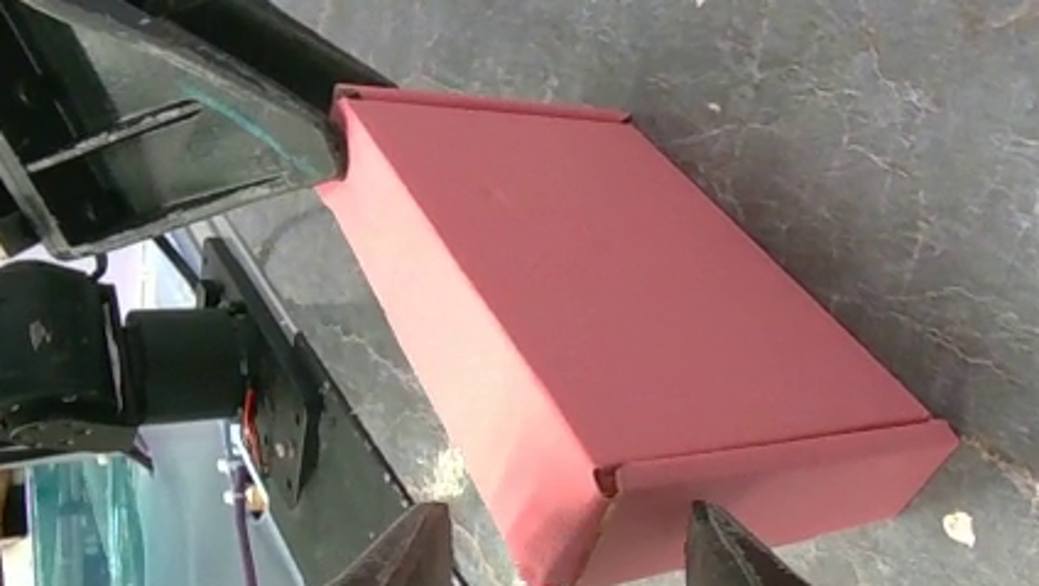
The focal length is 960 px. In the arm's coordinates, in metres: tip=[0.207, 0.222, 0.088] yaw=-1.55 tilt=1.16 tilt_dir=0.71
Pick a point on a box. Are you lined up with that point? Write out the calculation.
Box: pixel (623, 366)
Spot straight below the gripper: (564, 523)
Error right in the picture ≈ -0.006 m (measured in the arm's xy plane; from this camera angle, the point appears right of the landing spot)
Error up in the picture ≈ 0.024 m
Picture right, in the arm's axes = (cos(yaw), sin(yaw)) = (cos(-1.55), sin(-1.55)) = (0.021, -1.000)
Picture up, in the arm's axes = (-sin(yaw), cos(yaw)) = (1.000, 0.021)
Move = error right × picture right + error up × picture up = -0.006 × (0.021, -1.000) + 0.024 × (1.000, 0.021) = (0.024, 0.007) m
New position = tip + move = (0.207, 0.222) + (0.024, 0.007) = (0.231, 0.229) m
Distance to move = √(0.024² + 0.007²) = 0.025 m
Lined up (within 0.02 m)? 0.025 ≥ 0.02, so no
